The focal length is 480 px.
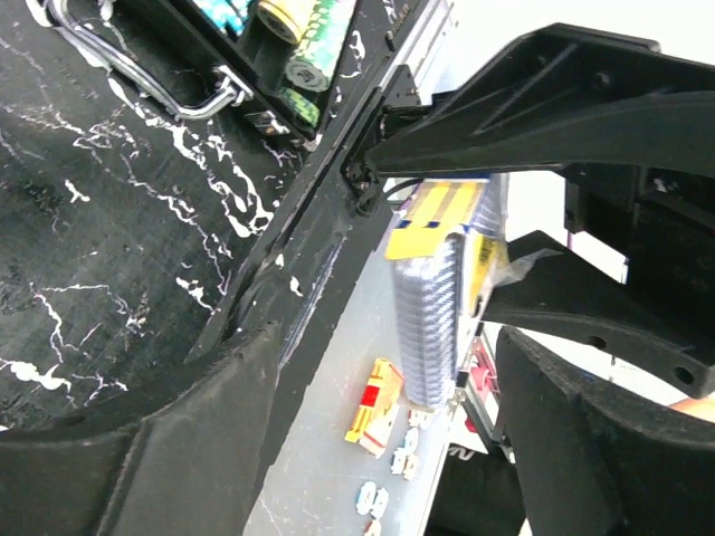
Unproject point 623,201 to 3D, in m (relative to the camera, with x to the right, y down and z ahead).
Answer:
(0.099, -0.025, 0.173)

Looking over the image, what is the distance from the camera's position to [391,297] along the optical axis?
0.626 m

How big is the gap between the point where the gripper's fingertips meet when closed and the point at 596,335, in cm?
9.2

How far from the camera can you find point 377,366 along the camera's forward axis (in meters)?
0.600

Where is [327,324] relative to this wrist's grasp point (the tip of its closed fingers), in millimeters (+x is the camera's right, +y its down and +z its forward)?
(-39, 40, 359)

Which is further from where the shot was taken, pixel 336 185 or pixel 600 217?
pixel 336 185

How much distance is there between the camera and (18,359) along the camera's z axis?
26.7 cm

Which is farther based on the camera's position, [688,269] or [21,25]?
[21,25]

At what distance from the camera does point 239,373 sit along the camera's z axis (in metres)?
0.109

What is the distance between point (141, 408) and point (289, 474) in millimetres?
430

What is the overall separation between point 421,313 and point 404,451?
622 millimetres

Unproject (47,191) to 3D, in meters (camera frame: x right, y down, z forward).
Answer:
(-0.168, -0.041, 0.273)

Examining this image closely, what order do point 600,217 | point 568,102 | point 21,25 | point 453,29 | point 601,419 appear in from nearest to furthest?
point 601,419 < point 568,102 < point 600,217 < point 21,25 < point 453,29

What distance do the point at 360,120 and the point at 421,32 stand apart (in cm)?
20.9

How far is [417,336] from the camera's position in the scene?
13.9 centimetres

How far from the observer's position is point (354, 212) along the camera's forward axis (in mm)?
537

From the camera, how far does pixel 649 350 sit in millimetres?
170

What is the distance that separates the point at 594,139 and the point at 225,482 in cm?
12.9

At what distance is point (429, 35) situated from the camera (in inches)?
26.21

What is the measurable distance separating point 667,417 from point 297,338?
40.5 cm

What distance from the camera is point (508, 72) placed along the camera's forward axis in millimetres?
171

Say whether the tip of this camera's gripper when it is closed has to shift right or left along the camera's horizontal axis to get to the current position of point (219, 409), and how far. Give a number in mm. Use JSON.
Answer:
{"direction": "left", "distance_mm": 36}

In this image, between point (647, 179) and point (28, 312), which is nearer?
point (647, 179)

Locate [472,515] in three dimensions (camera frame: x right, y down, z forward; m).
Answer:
(0.245, 0.529, 1.006)

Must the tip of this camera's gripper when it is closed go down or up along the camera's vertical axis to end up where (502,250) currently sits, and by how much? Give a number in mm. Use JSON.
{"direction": "up", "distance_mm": 26}

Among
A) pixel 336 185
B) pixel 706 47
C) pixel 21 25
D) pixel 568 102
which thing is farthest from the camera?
pixel 706 47

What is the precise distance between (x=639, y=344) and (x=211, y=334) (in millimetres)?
303
